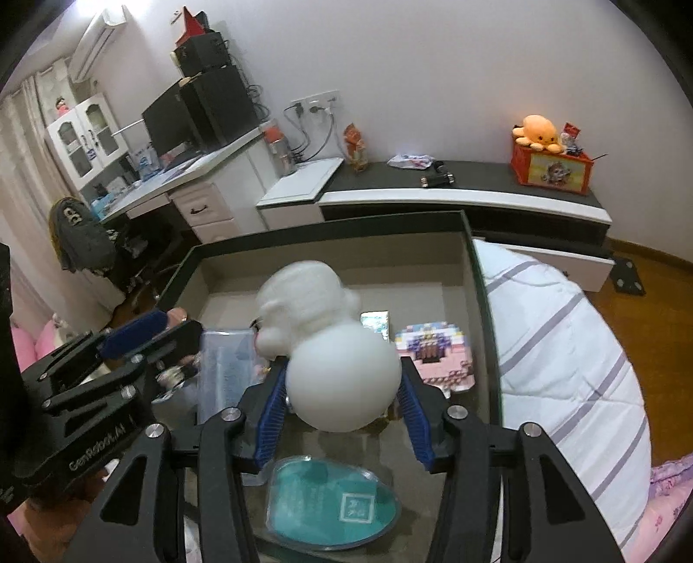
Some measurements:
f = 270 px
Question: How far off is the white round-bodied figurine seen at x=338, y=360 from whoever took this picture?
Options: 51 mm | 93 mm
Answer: 93 mm

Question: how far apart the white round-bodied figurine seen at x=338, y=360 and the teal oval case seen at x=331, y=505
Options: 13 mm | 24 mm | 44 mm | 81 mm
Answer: 81 mm

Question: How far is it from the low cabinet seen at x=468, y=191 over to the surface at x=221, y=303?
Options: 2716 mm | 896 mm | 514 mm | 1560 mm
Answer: 896 mm

